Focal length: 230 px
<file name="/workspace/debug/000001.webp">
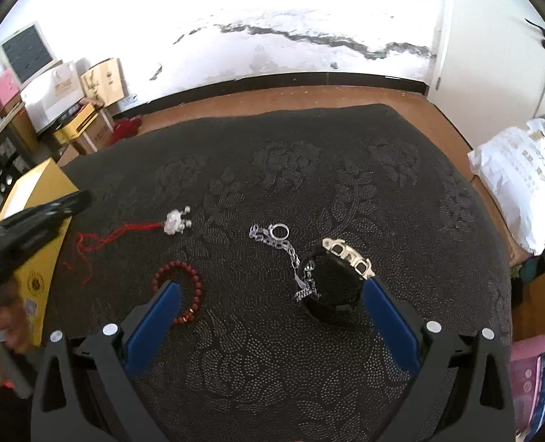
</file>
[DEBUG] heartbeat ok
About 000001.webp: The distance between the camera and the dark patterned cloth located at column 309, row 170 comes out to 10.8 inches.
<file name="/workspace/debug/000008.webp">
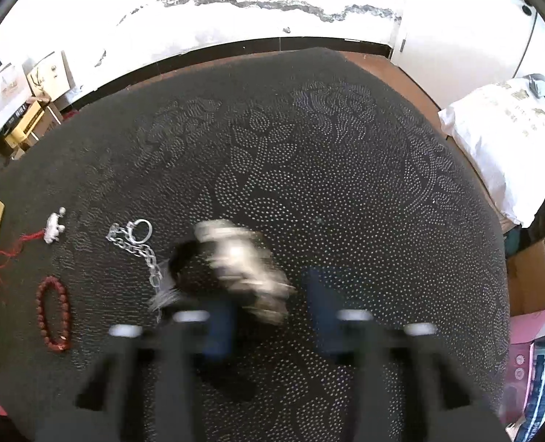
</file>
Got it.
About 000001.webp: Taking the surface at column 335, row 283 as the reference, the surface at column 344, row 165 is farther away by 4.1 inches.
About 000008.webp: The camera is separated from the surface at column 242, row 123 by 7.1 inches.
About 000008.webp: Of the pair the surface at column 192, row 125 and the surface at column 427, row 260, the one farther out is the surface at column 192, row 125.
